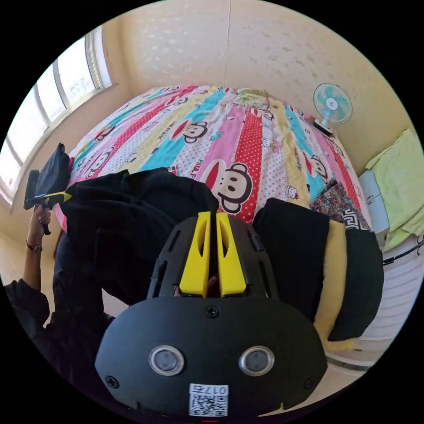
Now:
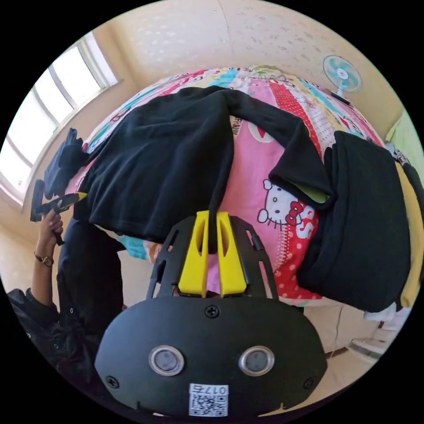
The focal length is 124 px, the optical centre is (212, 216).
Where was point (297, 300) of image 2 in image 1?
hidden
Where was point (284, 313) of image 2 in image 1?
on the gripper
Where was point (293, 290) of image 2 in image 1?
hidden
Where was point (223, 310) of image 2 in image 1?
on the gripper
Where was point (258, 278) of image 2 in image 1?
on the gripper
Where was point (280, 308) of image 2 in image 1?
on the gripper
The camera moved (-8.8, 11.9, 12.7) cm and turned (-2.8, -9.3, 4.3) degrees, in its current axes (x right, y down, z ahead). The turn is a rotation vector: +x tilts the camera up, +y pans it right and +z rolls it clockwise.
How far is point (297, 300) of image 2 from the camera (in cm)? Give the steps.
Same point in image 1: hidden, so can't triangulate
Estimated depth: about 14.3 cm
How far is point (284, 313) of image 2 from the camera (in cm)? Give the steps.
Same point in image 1: it moves with the camera, so can't triangulate
Estimated depth: about 4.1 cm
